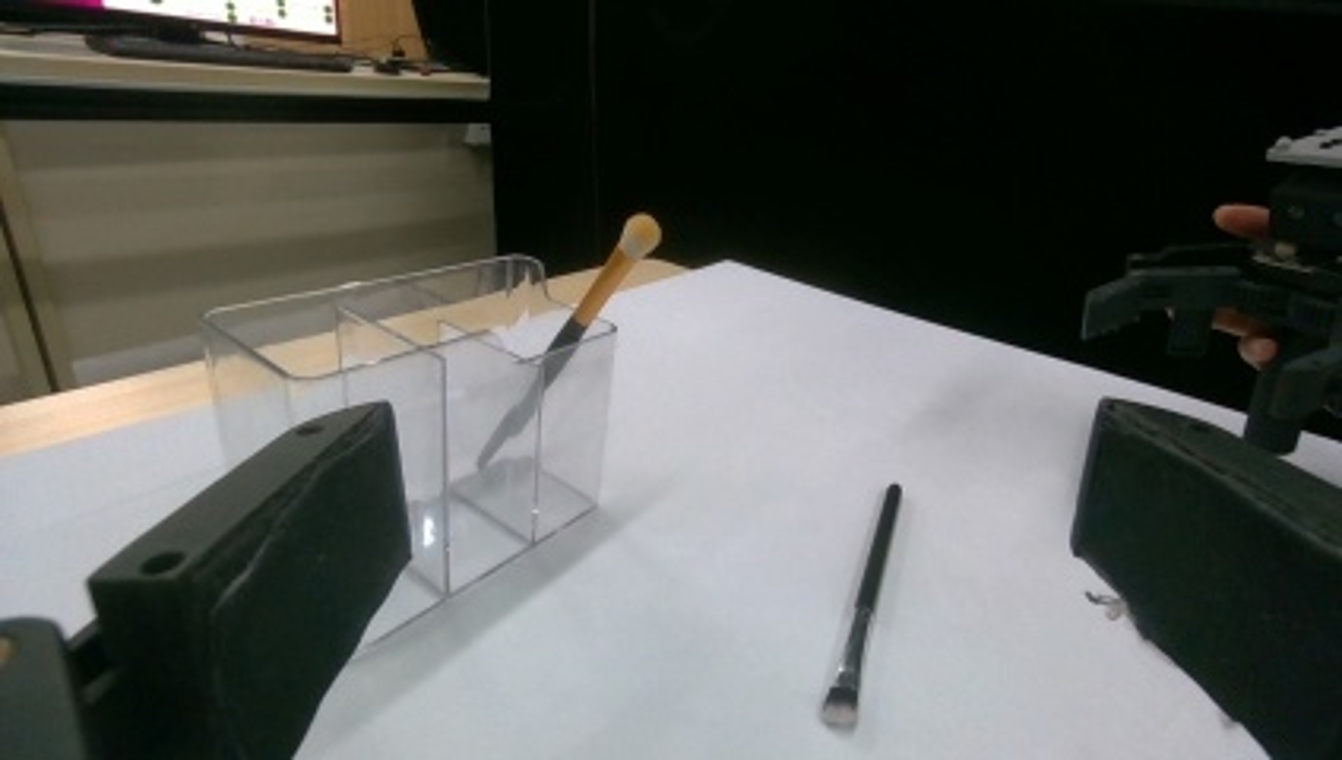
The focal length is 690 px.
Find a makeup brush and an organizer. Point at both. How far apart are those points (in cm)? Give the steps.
Makeup brush: at (640, 239), depth ~ 21.9 cm
Organizer: at (482, 432), depth ~ 22.8 cm
Difference in the image plane ~ 8.2 cm
Depth difference = 22.8 - 21.9 = 0.9 cm
Distance = sqrt(difference in the image plane**2 + depth difference**2) = sqrt(8.2**2 + 0.9**2) = 8.2 cm
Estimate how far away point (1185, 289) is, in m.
0.358
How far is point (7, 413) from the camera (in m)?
0.354
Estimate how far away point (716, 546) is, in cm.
29.3
